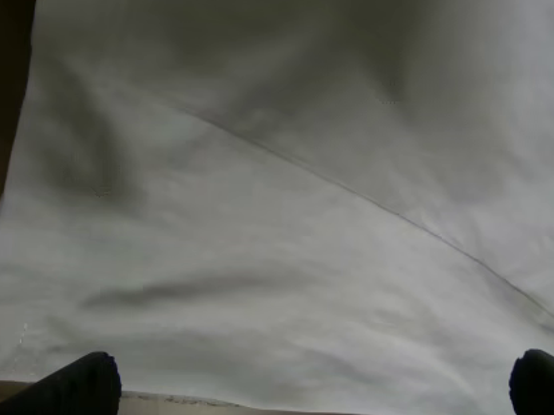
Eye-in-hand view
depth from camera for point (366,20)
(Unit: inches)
About 5.5 in
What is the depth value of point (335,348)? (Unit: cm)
About 17.1 cm
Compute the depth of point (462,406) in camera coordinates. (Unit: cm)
About 19.4 cm
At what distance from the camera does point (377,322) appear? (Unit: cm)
About 17.2 cm
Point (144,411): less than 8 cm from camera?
No
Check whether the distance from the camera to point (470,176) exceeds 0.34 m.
No
